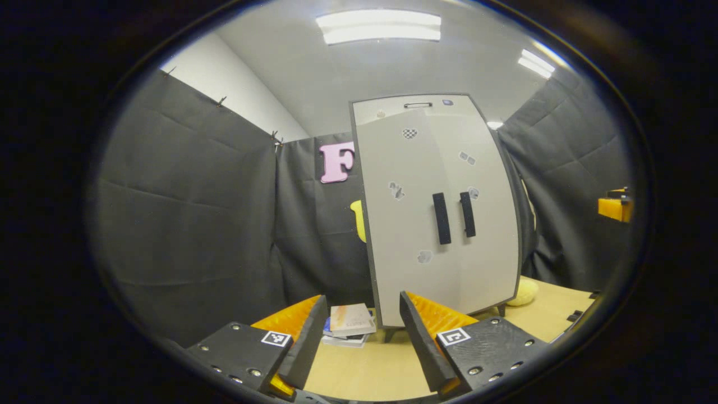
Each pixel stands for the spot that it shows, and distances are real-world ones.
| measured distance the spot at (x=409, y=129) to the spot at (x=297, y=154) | 40.1 inches |
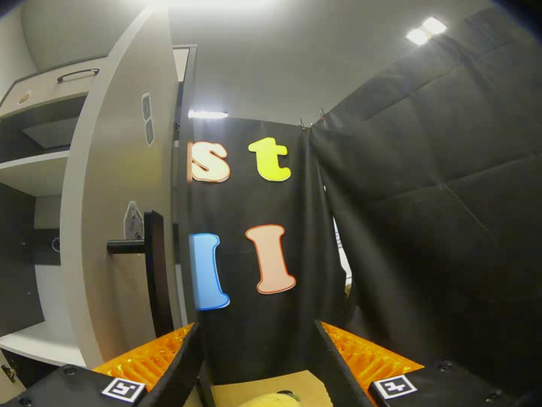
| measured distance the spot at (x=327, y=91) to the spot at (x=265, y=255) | 64.3 inches |
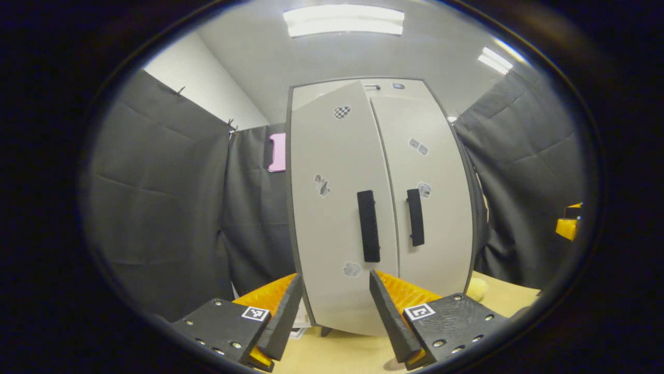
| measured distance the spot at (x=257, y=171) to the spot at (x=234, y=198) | 11.0 inches |
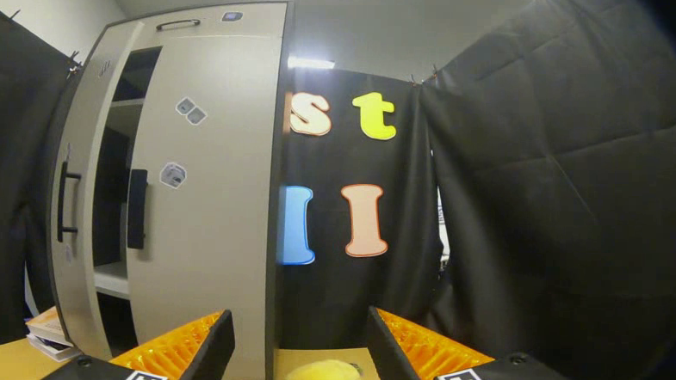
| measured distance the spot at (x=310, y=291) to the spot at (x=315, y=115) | 30.2 inches |
